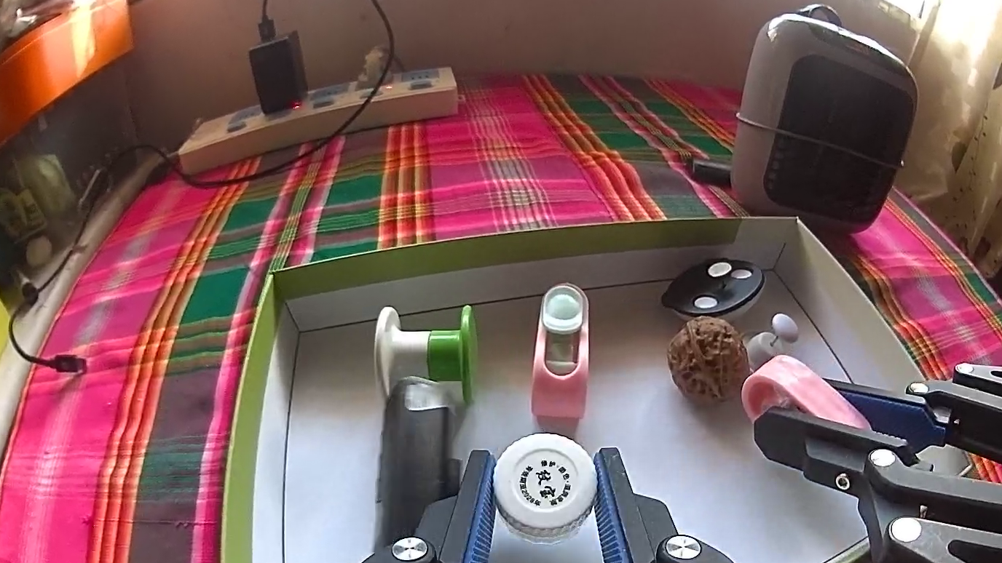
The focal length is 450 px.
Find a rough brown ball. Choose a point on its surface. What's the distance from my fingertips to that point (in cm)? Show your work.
Where the fingertips would meet: pixel (541, 464), depth ~ 13.1 cm
Rough brown ball: pixel (708, 353), depth ~ 14.8 cm
Forward = object depth - fingertip depth = 14.8 - 13.1 = 1.7 cm
Right of the fingertips ~ 5.7 cm
Down from the fingertips ~ -3.3 cm
Straight-line distance = sqrt(forward**2 + right**2 + down**2) = sqrt(1.7**2 + 5.7**2 + (-3.3)**2) = 6.8 cm
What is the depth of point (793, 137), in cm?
20.4
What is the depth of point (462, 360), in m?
0.14
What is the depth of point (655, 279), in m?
0.20
